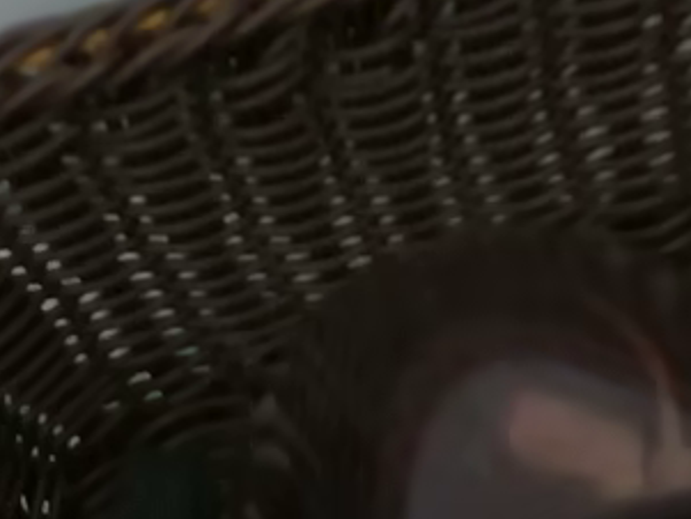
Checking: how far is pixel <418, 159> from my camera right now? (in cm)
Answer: 26 centimetres
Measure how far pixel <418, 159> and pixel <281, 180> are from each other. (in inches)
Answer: 1 inch
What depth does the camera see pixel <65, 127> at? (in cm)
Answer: 24 centimetres
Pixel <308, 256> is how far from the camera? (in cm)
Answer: 27 centimetres
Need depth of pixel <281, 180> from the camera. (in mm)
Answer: 256 millimetres
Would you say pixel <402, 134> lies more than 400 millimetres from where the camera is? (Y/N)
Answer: N
